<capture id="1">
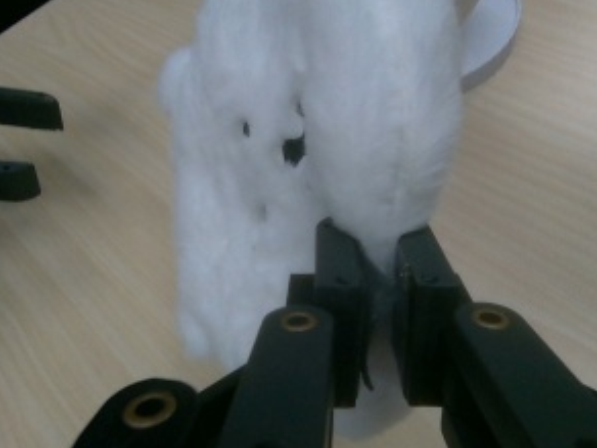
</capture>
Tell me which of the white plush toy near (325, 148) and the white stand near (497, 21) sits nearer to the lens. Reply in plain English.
The white plush toy is nearer.
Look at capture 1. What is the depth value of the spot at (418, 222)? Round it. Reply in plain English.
Depth: 0.09 metres.
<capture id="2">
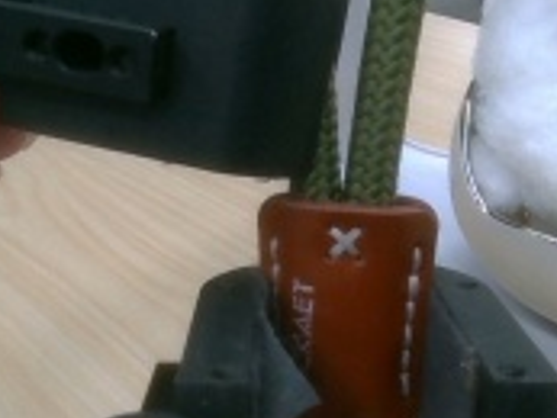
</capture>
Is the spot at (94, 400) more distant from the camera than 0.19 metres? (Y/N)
Y
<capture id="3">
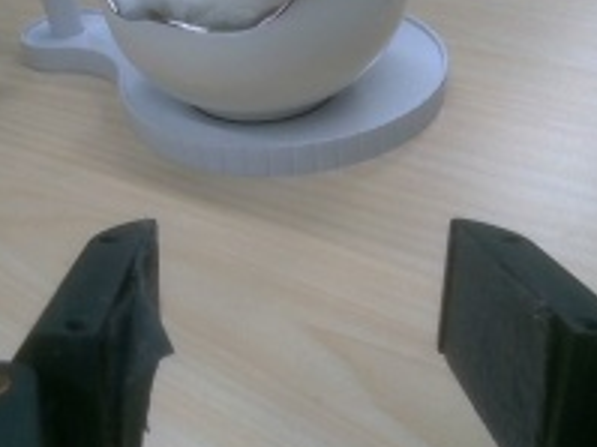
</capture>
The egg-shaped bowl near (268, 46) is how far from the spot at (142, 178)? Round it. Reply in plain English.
My estimate is 0.09 metres.
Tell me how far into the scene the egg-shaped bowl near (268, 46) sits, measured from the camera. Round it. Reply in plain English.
Roughly 0.24 metres from the viewpoint.
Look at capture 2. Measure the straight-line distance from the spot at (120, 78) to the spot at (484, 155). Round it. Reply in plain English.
The distance is about 0.18 metres.
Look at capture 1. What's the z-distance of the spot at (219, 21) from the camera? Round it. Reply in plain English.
About 0.13 metres from the camera.
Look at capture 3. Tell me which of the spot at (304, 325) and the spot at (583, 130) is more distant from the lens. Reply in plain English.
I'd go with the spot at (583, 130).
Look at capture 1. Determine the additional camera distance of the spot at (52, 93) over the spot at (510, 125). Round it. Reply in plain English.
Depth difference is 0.12 metres.
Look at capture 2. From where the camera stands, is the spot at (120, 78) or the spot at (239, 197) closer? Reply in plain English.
That would be the spot at (120, 78).
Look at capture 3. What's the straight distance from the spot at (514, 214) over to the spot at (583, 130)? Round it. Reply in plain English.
That's roughly 0.07 metres.
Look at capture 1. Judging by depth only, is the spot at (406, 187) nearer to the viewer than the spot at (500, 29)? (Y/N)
Y
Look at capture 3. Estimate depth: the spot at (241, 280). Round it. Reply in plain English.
The spot at (241, 280) sits about 0.24 metres away.
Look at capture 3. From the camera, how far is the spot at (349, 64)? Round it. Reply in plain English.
Estimated at 0.27 metres.
